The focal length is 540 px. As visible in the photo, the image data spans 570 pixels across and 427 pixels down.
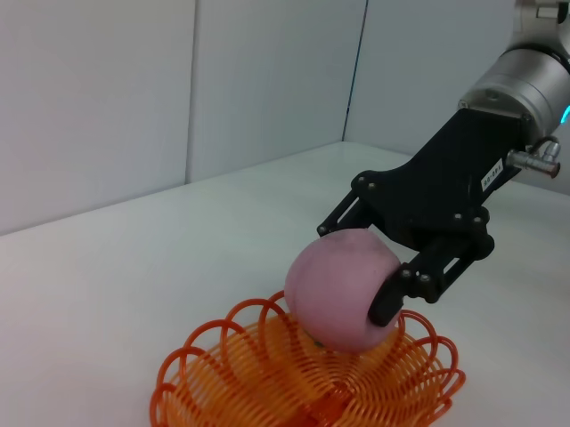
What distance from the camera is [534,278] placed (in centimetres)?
47.7

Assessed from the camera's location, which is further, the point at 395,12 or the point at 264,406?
the point at 395,12

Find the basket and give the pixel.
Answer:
[259,383]

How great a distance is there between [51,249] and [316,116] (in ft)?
1.477

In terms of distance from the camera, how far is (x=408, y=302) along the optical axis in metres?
0.415

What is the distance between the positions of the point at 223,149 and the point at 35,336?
34.8 centimetres

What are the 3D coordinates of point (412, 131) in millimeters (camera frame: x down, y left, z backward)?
(-128, -201, -817)

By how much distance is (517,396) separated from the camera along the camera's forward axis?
0.324 metres

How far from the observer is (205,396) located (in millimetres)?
270

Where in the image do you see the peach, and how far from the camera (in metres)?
[337, 288], 0.257 metres

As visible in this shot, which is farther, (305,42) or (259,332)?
(305,42)

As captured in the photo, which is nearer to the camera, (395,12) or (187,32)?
(187,32)

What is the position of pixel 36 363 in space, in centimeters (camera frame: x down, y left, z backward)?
(8.3, 13.6, -30.7)

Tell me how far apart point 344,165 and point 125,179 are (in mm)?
326

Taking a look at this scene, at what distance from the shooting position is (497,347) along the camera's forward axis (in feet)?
1.215

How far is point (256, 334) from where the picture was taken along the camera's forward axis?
0.999 feet

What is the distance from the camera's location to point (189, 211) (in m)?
0.535

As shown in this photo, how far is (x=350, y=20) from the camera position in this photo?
0.765m

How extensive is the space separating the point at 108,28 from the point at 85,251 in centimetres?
18.7
